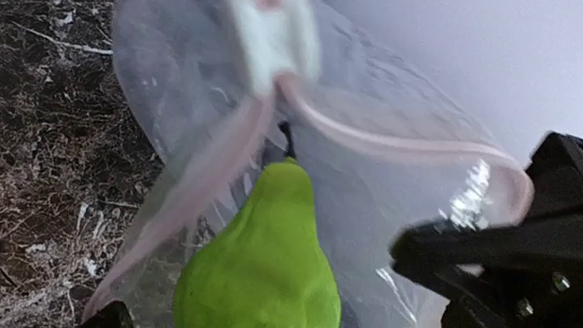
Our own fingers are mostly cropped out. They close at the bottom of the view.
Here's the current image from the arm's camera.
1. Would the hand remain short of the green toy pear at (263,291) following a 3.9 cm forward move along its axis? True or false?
False.
